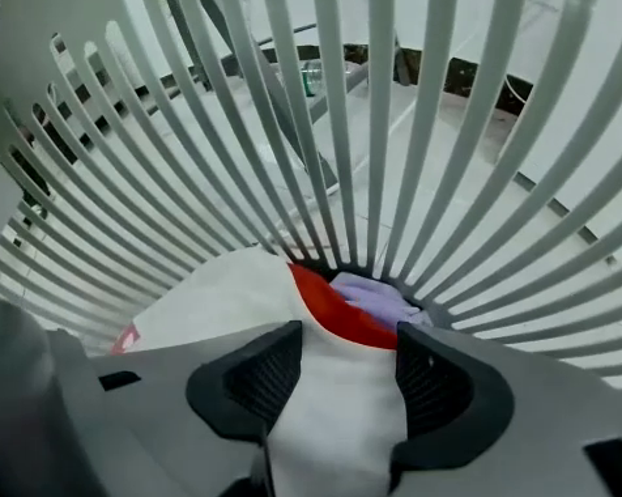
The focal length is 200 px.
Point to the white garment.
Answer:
(336, 432)

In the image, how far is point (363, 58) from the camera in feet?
1.285

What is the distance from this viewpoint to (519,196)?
0.188 metres

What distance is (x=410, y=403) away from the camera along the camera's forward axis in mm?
87

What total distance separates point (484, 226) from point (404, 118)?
0.882ft

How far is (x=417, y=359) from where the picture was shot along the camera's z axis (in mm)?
82

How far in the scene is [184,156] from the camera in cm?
40.2

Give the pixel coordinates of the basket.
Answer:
[439,92]

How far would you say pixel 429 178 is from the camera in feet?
0.822

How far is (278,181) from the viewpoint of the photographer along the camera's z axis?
1.012 feet

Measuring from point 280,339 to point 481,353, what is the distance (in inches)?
3.53

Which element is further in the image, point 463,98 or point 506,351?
point 463,98

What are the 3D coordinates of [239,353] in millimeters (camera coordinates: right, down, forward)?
(-30, 42, 76)

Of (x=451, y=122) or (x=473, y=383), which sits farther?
(x=451, y=122)

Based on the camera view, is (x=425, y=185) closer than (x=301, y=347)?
No

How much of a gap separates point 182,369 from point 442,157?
0.376m

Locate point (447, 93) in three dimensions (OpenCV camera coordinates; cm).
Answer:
(32.8, -38.7, 33.1)

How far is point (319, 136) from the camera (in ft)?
1.146

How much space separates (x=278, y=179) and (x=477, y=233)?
0.302 meters
